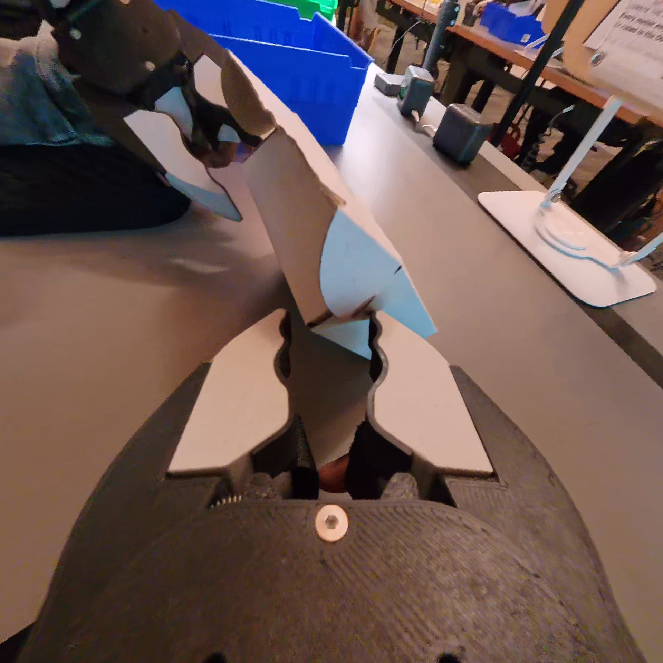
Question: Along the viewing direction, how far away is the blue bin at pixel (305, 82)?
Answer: 340mm from the camera.

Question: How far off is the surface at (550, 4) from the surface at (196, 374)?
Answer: About 2322mm.

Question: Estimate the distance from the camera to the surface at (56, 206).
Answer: 225mm or so.

